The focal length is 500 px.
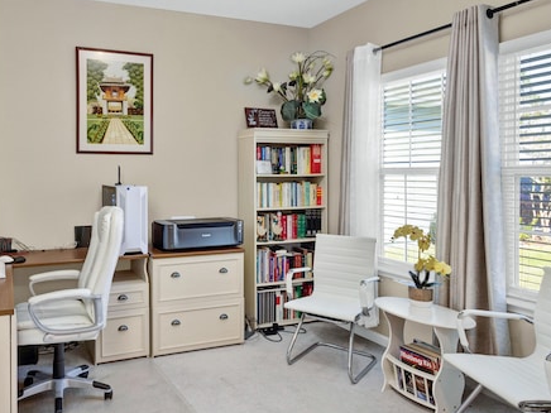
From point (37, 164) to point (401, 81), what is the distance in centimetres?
281

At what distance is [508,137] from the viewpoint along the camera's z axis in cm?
297

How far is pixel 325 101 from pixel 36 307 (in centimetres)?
287

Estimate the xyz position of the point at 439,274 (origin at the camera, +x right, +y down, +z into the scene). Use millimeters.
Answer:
(1003, 417, 3157)

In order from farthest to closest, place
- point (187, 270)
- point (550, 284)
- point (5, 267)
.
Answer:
1. point (187, 270)
2. point (5, 267)
3. point (550, 284)

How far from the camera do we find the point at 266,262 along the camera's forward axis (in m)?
4.29

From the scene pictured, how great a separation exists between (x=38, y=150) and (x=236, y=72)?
179cm

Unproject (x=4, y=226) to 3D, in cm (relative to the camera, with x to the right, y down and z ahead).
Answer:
(-201, 15, 368)

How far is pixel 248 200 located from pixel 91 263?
1.59 metres

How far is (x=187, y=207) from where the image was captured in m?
4.31

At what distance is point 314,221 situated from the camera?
4.52 meters

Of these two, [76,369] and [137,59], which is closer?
[76,369]

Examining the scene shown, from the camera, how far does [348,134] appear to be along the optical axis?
4109 mm

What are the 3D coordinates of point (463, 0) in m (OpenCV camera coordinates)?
(1.18, -1.30, 3.17)

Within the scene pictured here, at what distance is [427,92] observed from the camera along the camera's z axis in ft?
11.7

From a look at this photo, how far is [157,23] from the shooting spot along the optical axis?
412cm

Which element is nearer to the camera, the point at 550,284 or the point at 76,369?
the point at 550,284

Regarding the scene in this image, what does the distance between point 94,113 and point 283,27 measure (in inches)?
75.3

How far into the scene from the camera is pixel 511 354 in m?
2.92

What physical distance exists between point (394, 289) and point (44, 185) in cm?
277

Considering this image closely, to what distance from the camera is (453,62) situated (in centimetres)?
308

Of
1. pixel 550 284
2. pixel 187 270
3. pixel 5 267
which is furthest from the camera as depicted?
pixel 187 270

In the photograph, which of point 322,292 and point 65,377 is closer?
point 65,377
